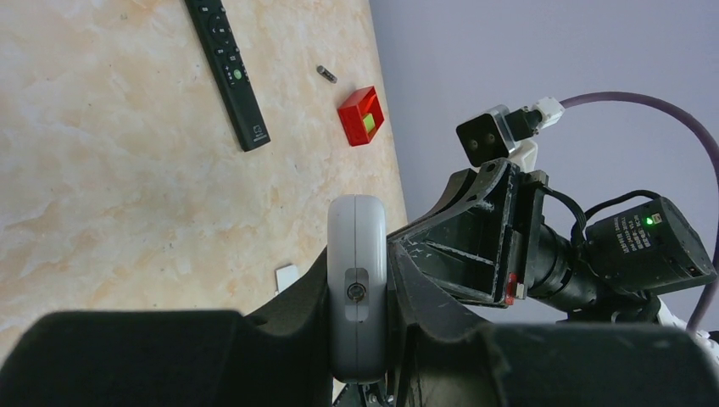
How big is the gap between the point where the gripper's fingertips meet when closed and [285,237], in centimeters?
28.1

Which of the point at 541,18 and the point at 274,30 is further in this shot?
the point at 541,18

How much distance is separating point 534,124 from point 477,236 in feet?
0.359

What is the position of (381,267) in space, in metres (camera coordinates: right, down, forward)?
(0.005, 0.018, 0.101)

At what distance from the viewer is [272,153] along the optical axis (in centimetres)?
40.9

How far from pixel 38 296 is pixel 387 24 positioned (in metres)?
0.763

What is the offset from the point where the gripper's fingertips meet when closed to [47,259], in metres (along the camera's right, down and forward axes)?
(-0.185, 0.014, 0.062)

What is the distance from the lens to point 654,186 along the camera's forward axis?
26.13 inches

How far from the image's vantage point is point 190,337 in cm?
3.3

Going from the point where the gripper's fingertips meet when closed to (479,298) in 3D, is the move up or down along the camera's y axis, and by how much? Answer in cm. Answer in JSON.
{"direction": "down", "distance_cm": 3.9}

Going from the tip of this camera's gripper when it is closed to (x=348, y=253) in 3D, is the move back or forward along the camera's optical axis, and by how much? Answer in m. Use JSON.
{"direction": "back", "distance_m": 0.048}

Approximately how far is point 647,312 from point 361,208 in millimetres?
307

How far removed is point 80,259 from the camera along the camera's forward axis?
0.742 ft

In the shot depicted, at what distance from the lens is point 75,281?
222mm

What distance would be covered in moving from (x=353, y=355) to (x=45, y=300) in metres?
0.213

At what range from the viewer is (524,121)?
283 mm

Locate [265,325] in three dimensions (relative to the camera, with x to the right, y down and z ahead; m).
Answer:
(-0.020, 0.025, 0.075)

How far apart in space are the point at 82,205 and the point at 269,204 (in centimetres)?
18.1

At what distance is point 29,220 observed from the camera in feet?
0.672

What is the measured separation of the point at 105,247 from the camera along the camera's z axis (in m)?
0.240

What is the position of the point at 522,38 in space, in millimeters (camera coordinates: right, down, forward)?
(300, -315, 693)

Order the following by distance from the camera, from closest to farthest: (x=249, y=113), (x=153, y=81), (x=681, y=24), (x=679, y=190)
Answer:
(x=153, y=81), (x=249, y=113), (x=681, y=24), (x=679, y=190)

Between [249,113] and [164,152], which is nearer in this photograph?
[164,152]

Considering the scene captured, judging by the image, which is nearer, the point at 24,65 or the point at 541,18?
the point at 24,65

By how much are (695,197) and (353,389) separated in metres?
0.677

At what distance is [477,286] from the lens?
0.233 meters

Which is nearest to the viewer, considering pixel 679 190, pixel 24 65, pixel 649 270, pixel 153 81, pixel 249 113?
pixel 24 65
